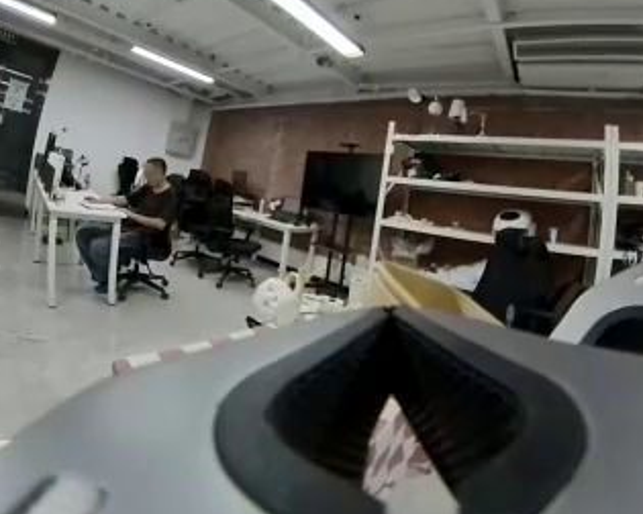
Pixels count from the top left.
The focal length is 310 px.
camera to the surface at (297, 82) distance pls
4.22 m
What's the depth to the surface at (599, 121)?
1.98 m
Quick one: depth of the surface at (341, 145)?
3.42 m
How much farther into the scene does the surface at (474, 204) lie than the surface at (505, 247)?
0.81 m
